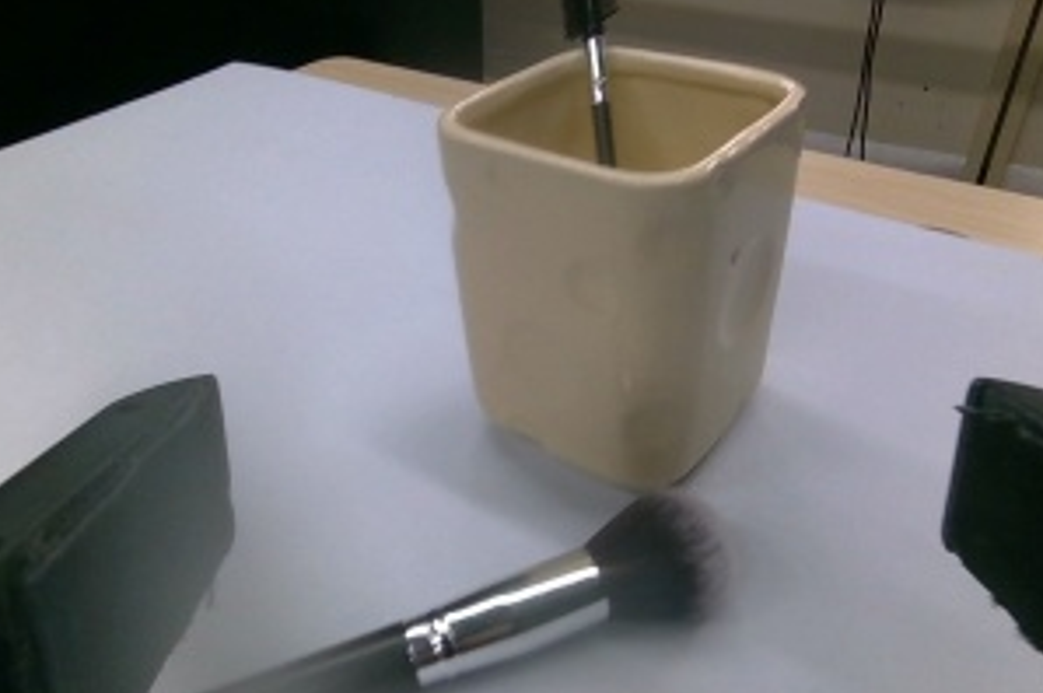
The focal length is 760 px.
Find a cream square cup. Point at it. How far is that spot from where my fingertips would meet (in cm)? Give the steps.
Where the fingertips would meet: pixel (577, 395), depth: about 11.2 cm
Cream square cup: pixel (617, 253), depth: about 18.1 cm
Ahead = object depth - fingertip depth = 18.1 - 11.2 = 6.9 cm
Right of the fingertips: about 1.5 cm
Down from the fingertips: about -3.0 cm
Total distance = sqrt(ahead^2 + right^2 + down^2) = sqrt(6.9^2 + 1.5^2 + (-3.0)^2) = 7.7 cm
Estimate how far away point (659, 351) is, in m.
0.198
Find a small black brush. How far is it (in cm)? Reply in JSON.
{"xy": [589, 29], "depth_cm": 23.6}
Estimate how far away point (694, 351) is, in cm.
20.3
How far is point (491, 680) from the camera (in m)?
0.193
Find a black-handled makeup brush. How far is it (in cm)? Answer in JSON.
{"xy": [477, 628], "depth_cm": 18.8}
